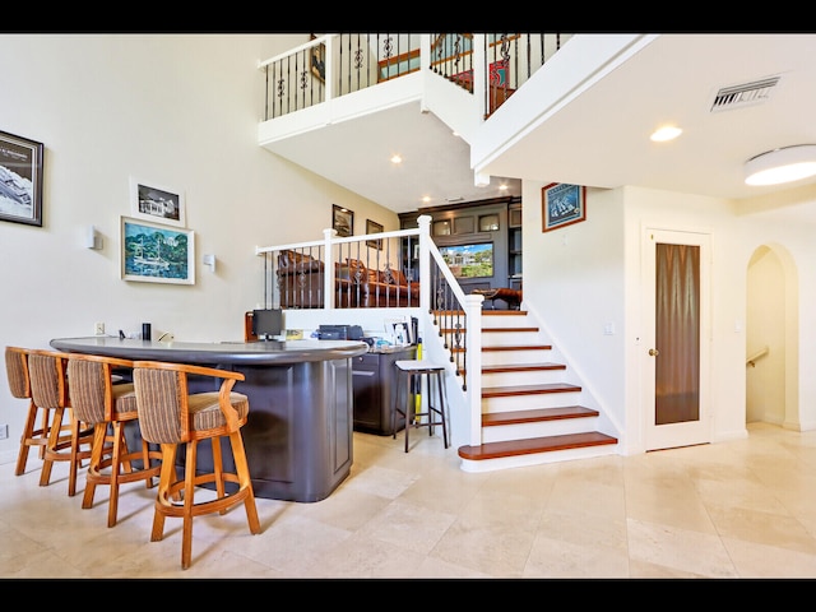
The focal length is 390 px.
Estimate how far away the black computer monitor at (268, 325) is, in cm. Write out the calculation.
Endpoints: (252, 323), (284, 323)
Physical size ≈ 30.4 cm
Size in the image = 284 − 252 = 32 px
Distance from the camera = focal length × physical size ÷ size in the image = 390 × 30.4 ÷ 32 = 370.5 cm
